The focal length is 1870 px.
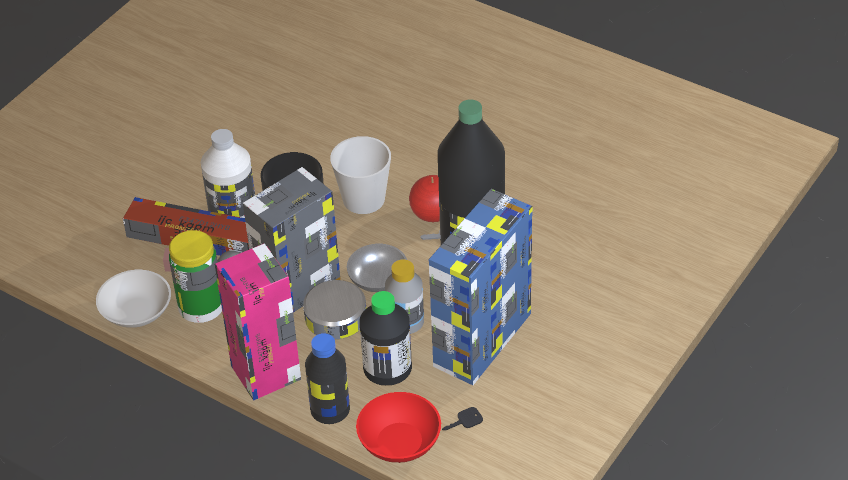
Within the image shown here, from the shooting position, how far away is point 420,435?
240.7 cm

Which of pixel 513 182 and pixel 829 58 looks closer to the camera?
pixel 513 182

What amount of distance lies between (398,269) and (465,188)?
14.5 cm

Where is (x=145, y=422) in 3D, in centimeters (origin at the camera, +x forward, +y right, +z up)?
(339.6, -50.5, -33.1)

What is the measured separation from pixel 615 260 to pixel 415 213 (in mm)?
291

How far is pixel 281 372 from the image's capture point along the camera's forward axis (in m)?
2.453

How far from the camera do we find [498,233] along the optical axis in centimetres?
237.0

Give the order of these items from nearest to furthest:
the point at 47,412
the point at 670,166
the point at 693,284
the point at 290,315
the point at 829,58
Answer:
1. the point at 290,315
2. the point at 693,284
3. the point at 670,166
4. the point at 47,412
5. the point at 829,58

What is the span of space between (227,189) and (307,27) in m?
0.471

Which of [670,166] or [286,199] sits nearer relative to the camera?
[286,199]

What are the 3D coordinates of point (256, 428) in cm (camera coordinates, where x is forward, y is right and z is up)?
(337.9, -30.2, -34.0)

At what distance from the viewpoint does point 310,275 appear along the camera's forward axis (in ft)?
8.358

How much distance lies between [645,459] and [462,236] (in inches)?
42.08

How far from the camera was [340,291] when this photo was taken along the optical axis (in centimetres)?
254.5

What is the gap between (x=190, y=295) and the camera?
8.248 ft

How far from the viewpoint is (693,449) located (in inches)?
130.49

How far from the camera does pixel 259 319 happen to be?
2.364m

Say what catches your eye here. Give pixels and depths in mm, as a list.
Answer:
- bowl (133, 298): 2591 mm
- jar (195, 276): 2487 mm
